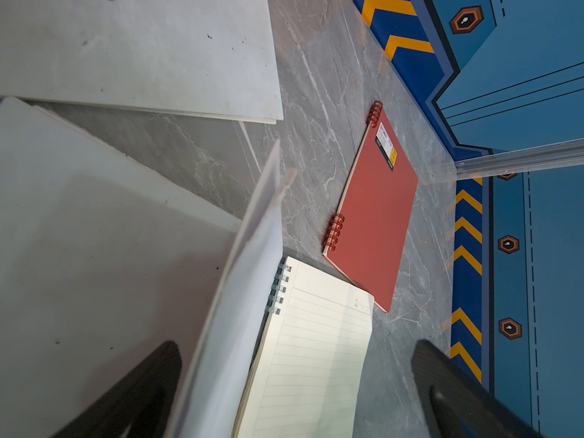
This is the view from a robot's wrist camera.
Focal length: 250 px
The photo places the point at (565, 377) at a depth of 502 mm.
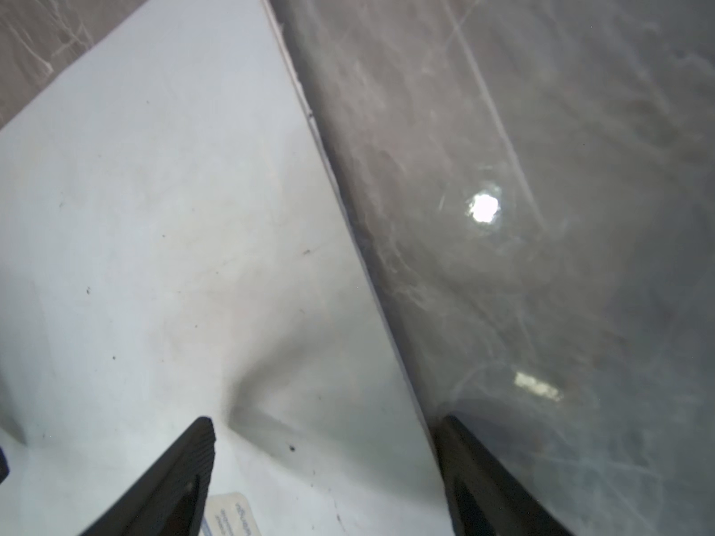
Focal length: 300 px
The photo places the point at (46, 198) at a depth of 106 mm.
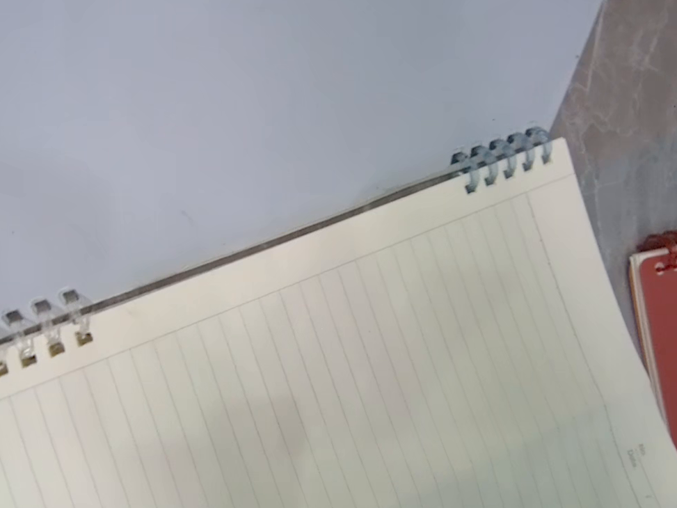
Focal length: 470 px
The photo places the point at (52, 362) at a depth of 152 mm.
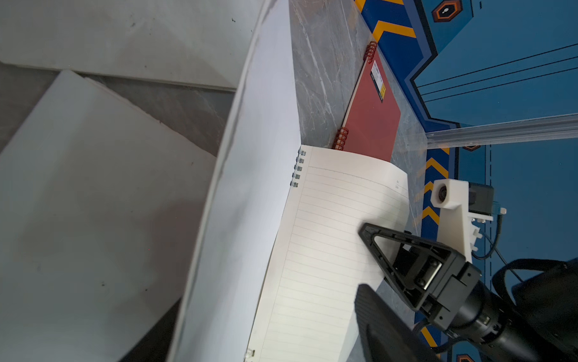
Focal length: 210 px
The photo places the point at (398, 333) at a depth of 71 mm.
